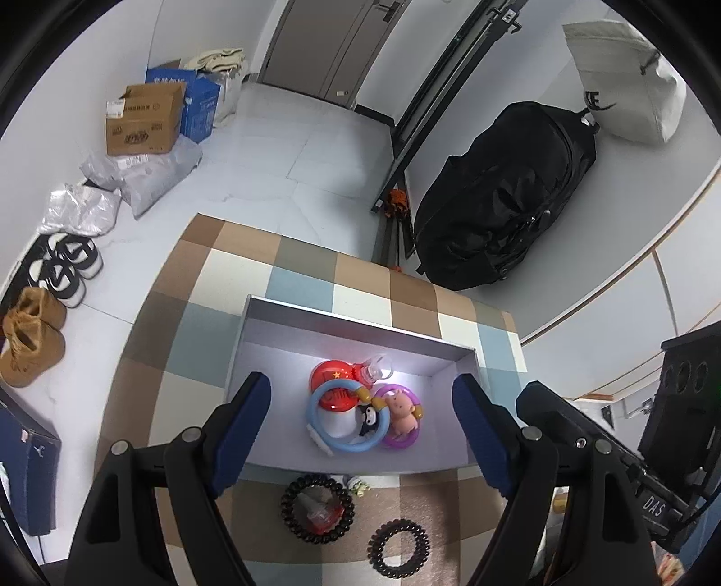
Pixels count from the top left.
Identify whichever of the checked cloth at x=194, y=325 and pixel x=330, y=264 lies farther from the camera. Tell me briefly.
Pixel x=330, y=264, I'd say.

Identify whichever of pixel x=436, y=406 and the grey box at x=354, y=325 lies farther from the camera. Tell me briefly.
Pixel x=436, y=406, I'd say.

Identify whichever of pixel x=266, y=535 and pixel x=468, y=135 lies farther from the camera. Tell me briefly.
Pixel x=468, y=135, I'd say.

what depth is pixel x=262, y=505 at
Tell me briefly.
The camera is 5.6 inches from pixel x=262, y=505.

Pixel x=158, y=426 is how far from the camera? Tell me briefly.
The depth is 5.4 inches.

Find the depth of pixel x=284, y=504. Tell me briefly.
Pixel x=284, y=504 sits about 5.6 inches away.

